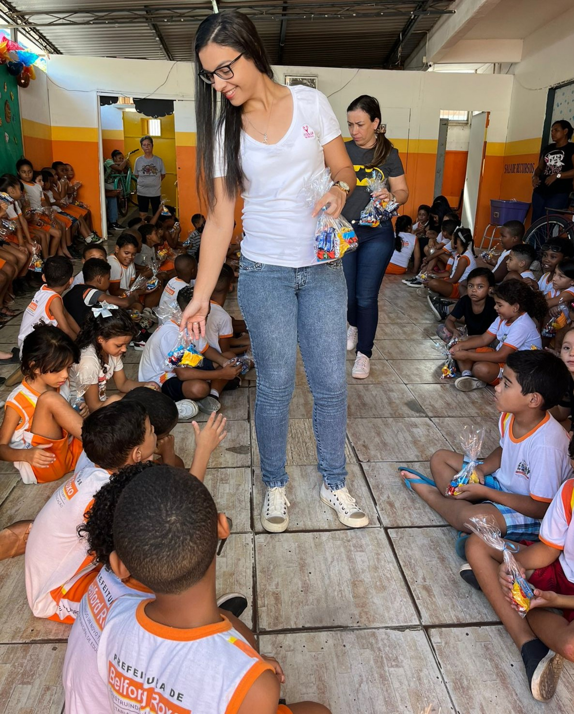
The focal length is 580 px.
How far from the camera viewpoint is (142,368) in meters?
3.54

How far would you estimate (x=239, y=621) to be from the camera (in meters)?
1.38

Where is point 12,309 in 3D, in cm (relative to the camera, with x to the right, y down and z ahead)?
(-261, -46, 551)

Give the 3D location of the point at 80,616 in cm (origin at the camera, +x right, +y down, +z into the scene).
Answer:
(-47, 59, 131)

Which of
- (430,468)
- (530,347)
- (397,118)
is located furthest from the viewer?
(397,118)

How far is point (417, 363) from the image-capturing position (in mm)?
4129

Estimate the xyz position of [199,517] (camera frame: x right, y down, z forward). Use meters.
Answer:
(-0.15, 0.28, 1.01)

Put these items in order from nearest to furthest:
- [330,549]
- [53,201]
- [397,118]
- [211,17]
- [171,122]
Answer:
1. [211,17]
2. [330,549]
3. [53,201]
4. [397,118]
5. [171,122]

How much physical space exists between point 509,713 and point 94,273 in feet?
11.1

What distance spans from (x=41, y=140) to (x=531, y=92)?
25.2 feet

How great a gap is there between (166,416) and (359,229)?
186cm

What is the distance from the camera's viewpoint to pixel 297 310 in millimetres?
2049

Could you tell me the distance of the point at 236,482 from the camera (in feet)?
8.27

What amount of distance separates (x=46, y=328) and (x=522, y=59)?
9890 mm

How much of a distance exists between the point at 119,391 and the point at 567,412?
252cm

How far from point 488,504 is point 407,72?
931 centimetres

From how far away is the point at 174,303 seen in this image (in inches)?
162

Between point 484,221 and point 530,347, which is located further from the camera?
point 484,221

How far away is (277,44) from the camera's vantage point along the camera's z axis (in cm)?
1059

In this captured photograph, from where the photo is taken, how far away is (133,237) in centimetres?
502

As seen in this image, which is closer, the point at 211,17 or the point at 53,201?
the point at 211,17

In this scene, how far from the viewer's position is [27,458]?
2.43 m
